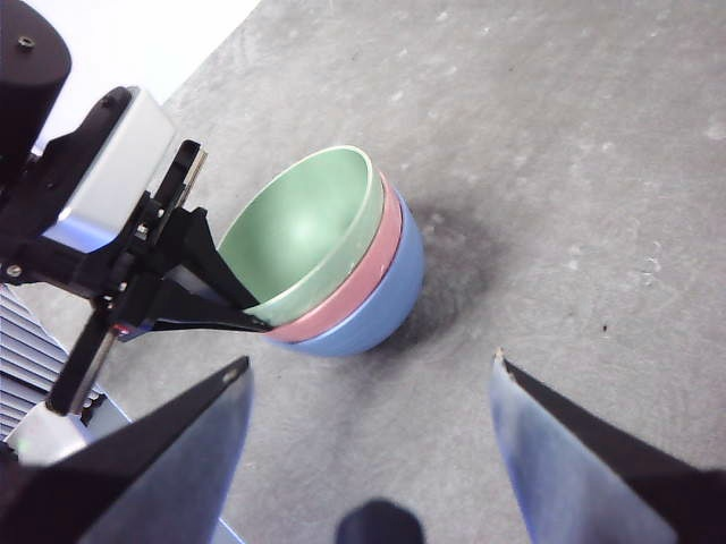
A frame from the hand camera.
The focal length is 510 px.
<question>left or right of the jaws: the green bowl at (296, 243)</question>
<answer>left</answer>
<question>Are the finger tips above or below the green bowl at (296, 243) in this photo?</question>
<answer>below</answer>
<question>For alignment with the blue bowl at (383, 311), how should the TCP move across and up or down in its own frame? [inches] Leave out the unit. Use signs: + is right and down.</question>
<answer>[0.3, 2.5]</answer>
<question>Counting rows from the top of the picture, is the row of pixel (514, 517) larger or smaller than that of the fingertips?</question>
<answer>larger</answer>
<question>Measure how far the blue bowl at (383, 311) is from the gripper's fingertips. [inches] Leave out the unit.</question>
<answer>7.1</answer>
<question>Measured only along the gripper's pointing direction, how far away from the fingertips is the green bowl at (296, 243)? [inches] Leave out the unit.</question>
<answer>10.7</answer>
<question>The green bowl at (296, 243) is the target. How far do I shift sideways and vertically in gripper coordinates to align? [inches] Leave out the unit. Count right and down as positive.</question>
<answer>[-2.3, 2.1]</answer>
